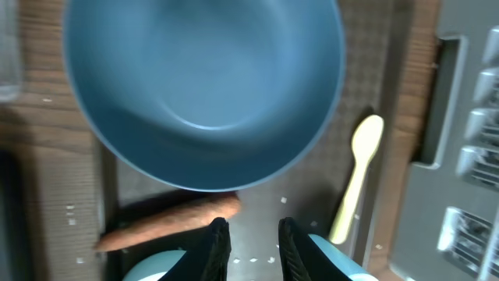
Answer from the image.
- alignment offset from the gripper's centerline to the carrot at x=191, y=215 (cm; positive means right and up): (-5.3, -8.8)
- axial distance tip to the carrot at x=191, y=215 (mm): 104
